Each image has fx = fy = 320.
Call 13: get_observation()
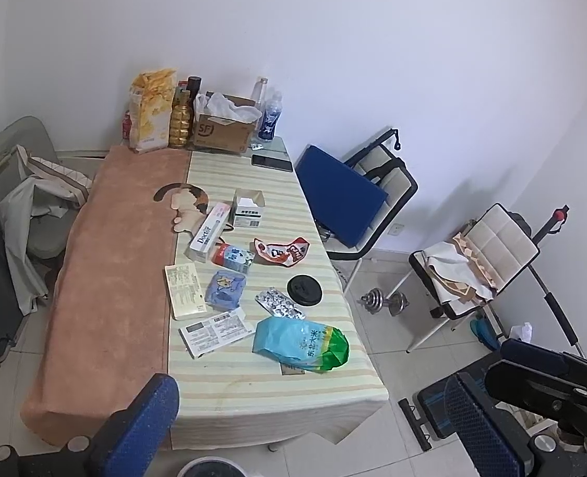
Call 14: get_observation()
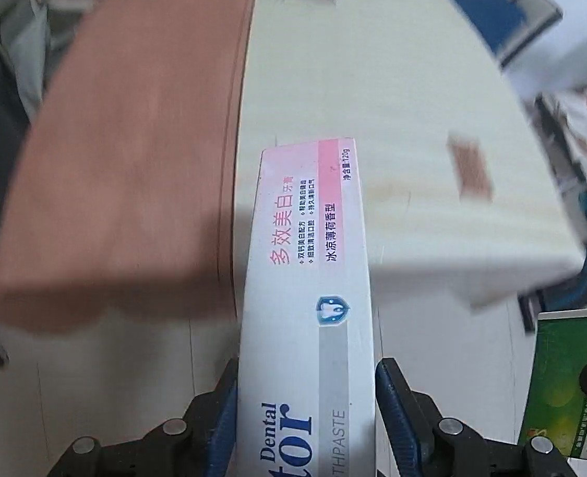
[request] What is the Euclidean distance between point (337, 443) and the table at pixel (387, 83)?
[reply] That's roughly 343 mm.
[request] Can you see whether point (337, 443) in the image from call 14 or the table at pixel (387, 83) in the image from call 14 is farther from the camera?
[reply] The table at pixel (387, 83) in the image from call 14, by depth.
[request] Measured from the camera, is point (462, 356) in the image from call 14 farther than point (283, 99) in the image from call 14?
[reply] yes
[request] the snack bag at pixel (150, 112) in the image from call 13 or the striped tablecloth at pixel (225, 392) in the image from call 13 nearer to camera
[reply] Should be the striped tablecloth.
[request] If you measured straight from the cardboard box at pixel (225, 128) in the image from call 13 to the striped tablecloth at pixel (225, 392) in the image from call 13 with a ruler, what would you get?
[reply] ~884 mm
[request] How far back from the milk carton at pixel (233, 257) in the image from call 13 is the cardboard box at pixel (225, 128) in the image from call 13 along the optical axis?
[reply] 314 mm behind.
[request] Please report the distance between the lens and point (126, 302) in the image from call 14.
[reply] I'd say 232 mm.
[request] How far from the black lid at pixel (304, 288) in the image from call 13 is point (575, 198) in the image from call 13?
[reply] Best guess: 2205 mm.
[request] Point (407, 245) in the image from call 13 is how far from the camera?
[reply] That's 2294 mm.
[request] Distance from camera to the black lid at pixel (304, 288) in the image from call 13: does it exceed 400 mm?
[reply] yes
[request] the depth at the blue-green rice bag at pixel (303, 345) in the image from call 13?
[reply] The blue-green rice bag at pixel (303, 345) in the image from call 13 sits about 634 mm away.
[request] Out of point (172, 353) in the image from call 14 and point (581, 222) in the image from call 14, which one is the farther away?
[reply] Point (581, 222) in the image from call 14 is further.
